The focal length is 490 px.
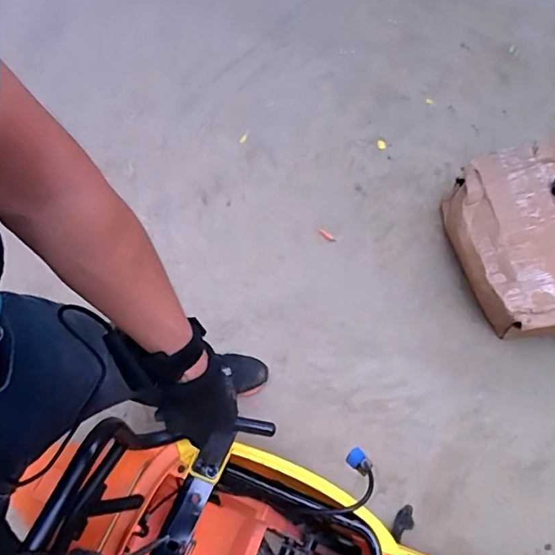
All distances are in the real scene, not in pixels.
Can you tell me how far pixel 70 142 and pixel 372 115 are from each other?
1274 millimetres

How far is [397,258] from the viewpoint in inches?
51.91

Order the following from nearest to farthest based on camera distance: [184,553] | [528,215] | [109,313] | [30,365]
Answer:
[109,313] → [30,365] → [184,553] → [528,215]

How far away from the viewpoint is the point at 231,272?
1372 mm

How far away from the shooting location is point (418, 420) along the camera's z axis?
116.5 cm

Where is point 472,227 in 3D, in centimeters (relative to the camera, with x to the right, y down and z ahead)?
(48.8, -12.5, 118.0)

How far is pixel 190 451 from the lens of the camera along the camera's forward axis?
25.10 inches

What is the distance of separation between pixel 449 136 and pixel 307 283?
63.0cm

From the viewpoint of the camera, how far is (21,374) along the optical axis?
1.533 ft

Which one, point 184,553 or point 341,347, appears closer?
point 184,553

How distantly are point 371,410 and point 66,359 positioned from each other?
0.828 metres

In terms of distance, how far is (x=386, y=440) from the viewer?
1148mm

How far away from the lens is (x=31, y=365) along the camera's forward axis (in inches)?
18.89

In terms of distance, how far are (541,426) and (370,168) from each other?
821 millimetres

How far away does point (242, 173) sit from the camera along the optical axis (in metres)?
1.510

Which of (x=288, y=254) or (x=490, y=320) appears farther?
(x=288, y=254)

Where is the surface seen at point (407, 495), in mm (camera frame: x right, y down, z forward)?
(299, 498, 1105)

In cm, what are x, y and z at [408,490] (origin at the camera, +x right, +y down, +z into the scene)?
(30.3, 48.9, 111.1)

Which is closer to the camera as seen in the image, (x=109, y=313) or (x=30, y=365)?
(x=109, y=313)

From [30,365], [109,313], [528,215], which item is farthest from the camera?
[528,215]

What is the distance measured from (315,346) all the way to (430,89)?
0.877m

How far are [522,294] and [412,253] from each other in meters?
0.318

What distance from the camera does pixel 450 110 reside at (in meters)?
1.458
